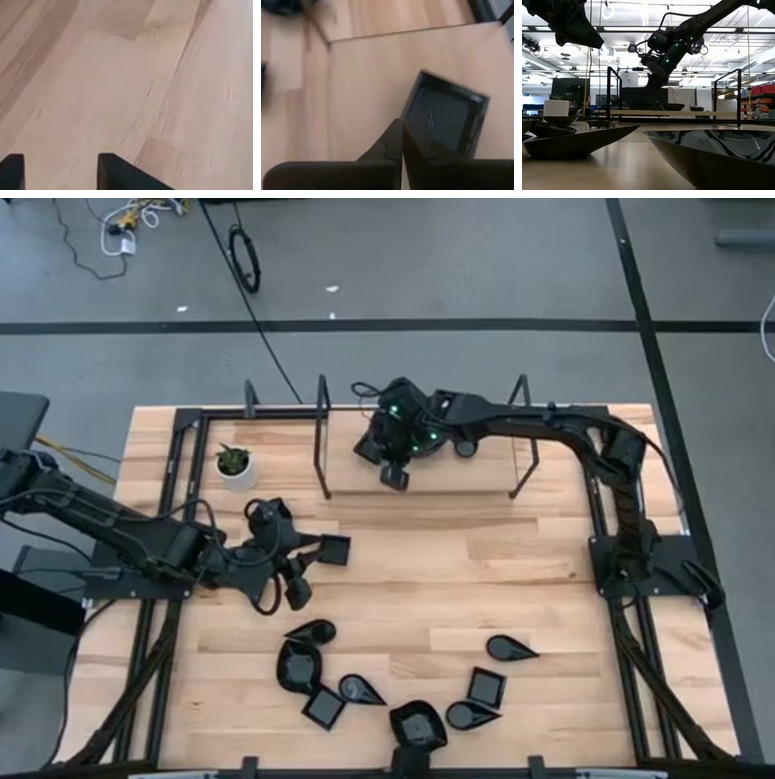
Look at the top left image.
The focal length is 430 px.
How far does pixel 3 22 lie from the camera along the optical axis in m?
0.411

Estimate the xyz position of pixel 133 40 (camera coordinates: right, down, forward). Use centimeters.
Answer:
(0.4, -5.4, 43.1)

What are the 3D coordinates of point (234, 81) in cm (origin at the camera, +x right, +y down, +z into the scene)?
(9.4, -1.2, 41.9)

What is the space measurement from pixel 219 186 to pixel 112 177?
0.262 m

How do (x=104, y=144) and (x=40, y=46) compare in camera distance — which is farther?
(x=40, y=46)

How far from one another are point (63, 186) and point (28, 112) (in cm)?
7.4

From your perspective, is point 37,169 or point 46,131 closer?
point 37,169

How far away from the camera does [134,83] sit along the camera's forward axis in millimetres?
392

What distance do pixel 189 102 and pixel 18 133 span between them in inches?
5.96

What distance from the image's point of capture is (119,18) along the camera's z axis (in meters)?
0.450

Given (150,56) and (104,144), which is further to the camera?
(150,56)

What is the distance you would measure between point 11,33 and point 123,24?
116mm

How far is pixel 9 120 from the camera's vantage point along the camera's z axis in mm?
336

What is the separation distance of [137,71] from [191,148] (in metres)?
0.090

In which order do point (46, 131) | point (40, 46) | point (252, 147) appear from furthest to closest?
point (40, 46) → point (252, 147) → point (46, 131)

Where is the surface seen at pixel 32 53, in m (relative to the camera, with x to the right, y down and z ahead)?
(-0.089, -0.040, 0.392)

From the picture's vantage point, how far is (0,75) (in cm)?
36.5

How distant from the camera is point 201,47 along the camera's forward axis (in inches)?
17.42

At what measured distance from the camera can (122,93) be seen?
381 millimetres

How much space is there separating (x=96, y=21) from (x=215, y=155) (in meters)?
0.178

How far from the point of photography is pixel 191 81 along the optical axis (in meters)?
0.408

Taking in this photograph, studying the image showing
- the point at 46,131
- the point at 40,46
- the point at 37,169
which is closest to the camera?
the point at 37,169

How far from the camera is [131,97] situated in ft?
1.245
